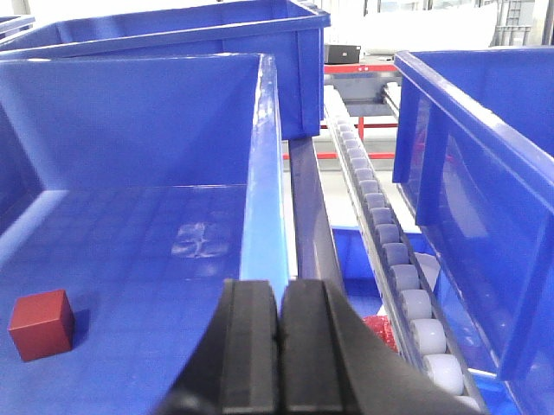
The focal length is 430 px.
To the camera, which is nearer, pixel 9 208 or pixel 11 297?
pixel 11 297

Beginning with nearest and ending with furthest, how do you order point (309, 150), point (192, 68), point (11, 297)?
point (11, 297) < point (192, 68) < point (309, 150)

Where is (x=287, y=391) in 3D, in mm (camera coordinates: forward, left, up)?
(72, -2, -33)

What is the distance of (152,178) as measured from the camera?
22.10 inches

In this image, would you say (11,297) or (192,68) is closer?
(11,297)

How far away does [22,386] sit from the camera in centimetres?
31.1

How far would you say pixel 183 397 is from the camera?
2.68 inches

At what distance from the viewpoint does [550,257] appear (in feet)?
0.81

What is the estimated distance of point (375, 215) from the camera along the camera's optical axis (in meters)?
0.52

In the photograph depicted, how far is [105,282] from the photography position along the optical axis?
411 millimetres

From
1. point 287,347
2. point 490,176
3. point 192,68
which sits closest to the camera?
point 287,347

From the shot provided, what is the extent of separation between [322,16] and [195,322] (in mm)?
418

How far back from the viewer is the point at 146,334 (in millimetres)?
353

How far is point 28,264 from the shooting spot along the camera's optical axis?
0.44 meters

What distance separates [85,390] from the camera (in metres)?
0.31

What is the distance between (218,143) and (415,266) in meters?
0.28

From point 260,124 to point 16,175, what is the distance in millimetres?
393

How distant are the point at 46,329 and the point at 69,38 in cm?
67.2

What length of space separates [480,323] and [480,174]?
0.12 m

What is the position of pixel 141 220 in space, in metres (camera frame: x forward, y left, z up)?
(0.506, 0.159, -0.033)

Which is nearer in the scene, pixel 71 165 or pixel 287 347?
pixel 287 347

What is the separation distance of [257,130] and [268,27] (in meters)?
0.31

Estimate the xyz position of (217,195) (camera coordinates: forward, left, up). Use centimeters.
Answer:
(55.4, 7.6, -0.4)
